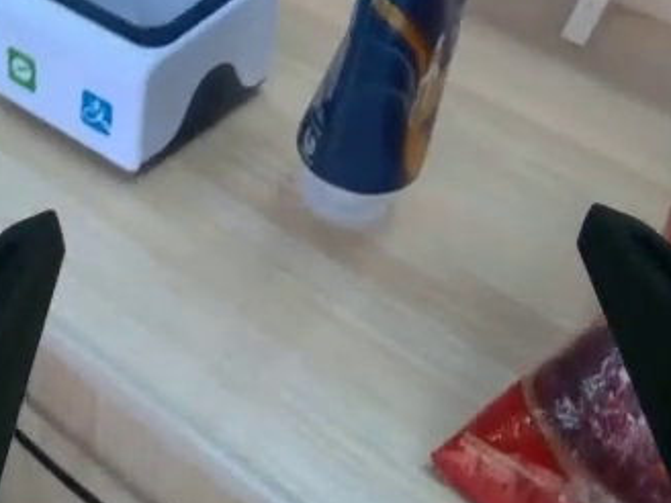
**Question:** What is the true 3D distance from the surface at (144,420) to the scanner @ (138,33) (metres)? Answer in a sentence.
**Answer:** The direct distance between the surface at (144,420) and the scanner @ (138,33) works out to 0.16 m.

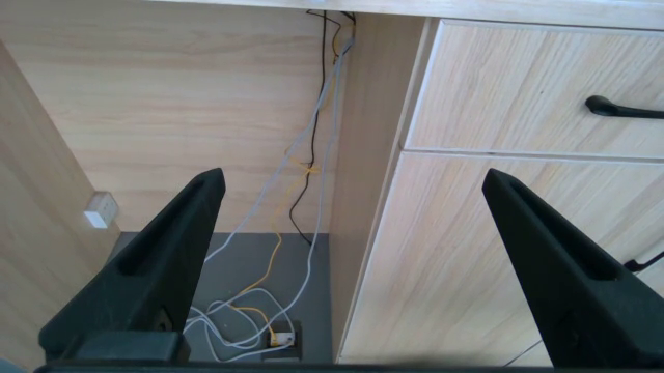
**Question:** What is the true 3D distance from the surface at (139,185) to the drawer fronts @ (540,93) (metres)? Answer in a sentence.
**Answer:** The direct distance between the surface at (139,185) and the drawer fronts @ (540,93) works out to 1.06 m.

